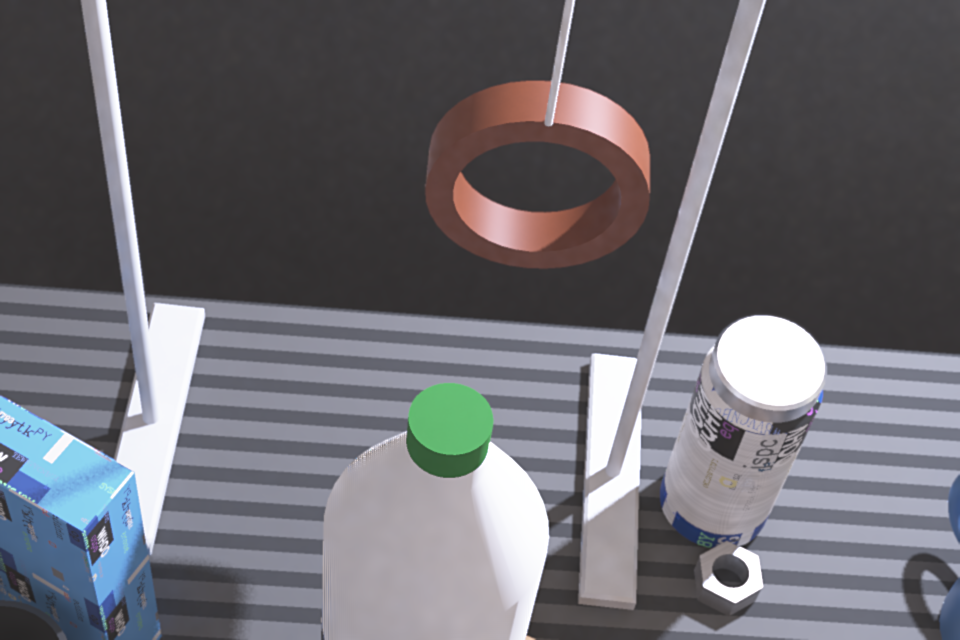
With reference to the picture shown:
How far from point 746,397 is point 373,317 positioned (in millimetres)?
272

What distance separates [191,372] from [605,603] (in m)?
0.272

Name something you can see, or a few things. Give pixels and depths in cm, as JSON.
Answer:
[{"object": "nut", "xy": [734, 563], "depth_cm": 89.3}, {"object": "bottle", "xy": [433, 532], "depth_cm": 59.2}]

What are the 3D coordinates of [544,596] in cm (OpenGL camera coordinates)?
(3.5, -14.9, -88.1)

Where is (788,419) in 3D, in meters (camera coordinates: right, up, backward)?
(0.152, -0.049, -0.801)

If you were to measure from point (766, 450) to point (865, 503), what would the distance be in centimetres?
14.5

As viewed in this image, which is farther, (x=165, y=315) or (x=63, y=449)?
(x=165, y=315)

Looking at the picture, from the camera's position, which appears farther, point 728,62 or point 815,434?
point 815,434

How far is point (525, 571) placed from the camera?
62.0cm

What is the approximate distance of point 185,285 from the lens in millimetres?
1352

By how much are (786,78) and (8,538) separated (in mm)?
641

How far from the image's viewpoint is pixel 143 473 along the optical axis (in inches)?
35.06

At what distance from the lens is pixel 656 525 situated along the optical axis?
0.913 m

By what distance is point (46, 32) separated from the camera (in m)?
1.124

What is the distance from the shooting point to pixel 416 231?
50.65 inches

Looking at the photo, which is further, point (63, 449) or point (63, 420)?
point (63, 420)

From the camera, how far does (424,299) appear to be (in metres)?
1.358

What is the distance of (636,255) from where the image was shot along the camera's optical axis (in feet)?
4.275
